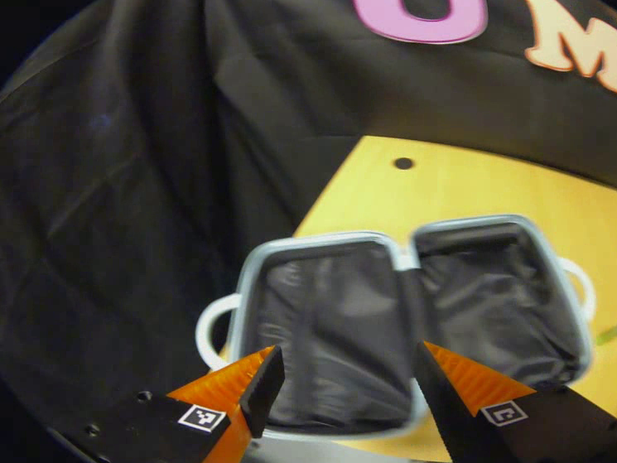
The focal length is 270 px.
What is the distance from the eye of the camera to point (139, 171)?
49.1cm

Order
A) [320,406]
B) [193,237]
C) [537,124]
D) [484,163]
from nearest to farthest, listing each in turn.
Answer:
[320,406] → [537,124] → [484,163] → [193,237]

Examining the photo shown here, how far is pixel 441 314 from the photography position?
313 mm

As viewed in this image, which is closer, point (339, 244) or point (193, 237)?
point (339, 244)

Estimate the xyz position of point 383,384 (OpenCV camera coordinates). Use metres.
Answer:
(0.079, 0.196, 0.243)

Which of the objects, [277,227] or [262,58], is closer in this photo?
[262,58]

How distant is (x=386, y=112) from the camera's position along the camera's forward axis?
0.605m

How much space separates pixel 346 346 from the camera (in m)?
0.286

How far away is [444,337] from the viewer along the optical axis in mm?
290

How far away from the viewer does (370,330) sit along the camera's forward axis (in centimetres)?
28.9

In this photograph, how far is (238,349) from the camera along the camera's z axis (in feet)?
0.956

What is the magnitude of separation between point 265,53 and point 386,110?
0.377 m

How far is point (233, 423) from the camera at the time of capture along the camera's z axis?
6.8 cm

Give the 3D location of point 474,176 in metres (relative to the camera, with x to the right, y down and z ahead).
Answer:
(0.380, -0.151, 0.519)

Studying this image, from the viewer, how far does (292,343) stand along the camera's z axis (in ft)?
1.006

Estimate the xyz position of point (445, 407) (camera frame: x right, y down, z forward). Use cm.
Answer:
(5.4, 8.4, 7.6)

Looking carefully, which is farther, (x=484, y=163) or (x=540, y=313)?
(x=484, y=163)

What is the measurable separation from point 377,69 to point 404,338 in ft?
2.013

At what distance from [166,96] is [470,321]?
770mm

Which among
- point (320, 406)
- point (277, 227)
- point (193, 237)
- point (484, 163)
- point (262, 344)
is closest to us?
point (320, 406)

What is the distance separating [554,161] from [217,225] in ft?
3.207

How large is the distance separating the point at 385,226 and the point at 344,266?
155mm

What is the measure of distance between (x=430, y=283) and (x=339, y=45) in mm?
599
